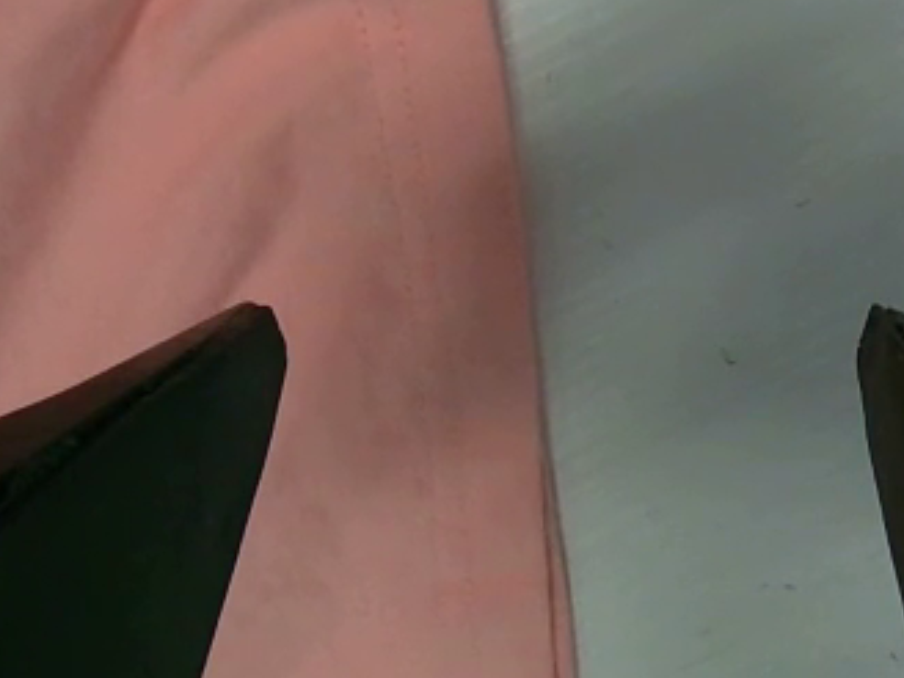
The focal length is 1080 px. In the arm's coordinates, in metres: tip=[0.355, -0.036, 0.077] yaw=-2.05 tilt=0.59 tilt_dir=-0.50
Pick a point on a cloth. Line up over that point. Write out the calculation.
Cloth: pixel (114, 48)
Going straight down, the gripper lands at: (578, 200)
Error right in the image ≈ -0.085 m
Error up in the image ≈ 0.030 m
Image right, in the arm's axes = (cos(yaw), sin(yaw)) = (cos(-2.05), sin(-2.05)) = (-0.461, -0.887)
Image up, in the arm's axes = (-sin(yaw), cos(yaw)) = (0.887, -0.461)
Move = error right × image right + error up × image up = -0.085 × (-0.461, -0.887) + 0.030 × (0.887, -0.461) = (0.066, 0.062) m
New position = tip + move = (0.355, -0.036) + (0.066, 0.062) = (0.421, 0.026) m
Distance to move = √(0.066² + 0.062²) = 0.091 m
Lined up already (within 0.02 m)? 0.091 ≥ 0.02, so no
